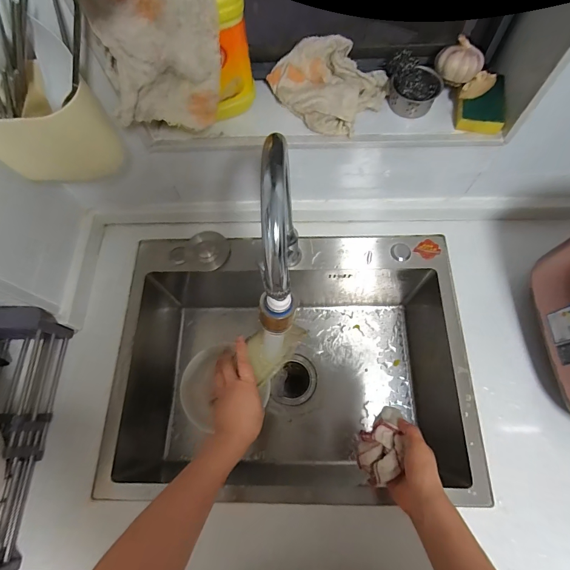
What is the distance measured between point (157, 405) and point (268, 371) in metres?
0.347

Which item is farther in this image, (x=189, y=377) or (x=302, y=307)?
(x=302, y=307)

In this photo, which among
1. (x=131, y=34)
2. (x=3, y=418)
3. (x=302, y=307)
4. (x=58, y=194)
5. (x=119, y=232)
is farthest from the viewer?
(x=302, y=307)

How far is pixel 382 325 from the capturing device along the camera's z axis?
0.791 m

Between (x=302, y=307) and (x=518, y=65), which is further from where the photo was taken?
(x=302, y=307)

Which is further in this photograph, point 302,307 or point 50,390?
point 302,307

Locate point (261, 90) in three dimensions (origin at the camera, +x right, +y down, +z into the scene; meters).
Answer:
(-0.038, -0.315, 0.553)

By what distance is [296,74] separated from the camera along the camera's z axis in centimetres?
51.7

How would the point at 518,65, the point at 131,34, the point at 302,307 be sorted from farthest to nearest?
the point at 302,307
the point at 518,65
the point at 131,34

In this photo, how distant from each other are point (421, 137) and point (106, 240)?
605 mm

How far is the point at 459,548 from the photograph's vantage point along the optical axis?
358mm

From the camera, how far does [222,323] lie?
2.731 feet

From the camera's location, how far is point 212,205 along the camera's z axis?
67.6cm

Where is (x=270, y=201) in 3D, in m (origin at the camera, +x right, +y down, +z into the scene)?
(-0.013, -0.074, 0.303)

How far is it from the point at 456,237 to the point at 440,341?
0.201m

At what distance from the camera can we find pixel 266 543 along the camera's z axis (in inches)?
22.99

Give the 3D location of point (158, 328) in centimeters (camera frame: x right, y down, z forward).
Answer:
(-27.1, 9.3, 73.5)

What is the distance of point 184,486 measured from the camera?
370mm

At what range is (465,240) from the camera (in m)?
0.647

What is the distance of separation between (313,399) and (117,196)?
577 mm

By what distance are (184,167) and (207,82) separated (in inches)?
6.71

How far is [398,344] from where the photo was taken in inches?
30.40

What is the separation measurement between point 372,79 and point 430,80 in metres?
0.087
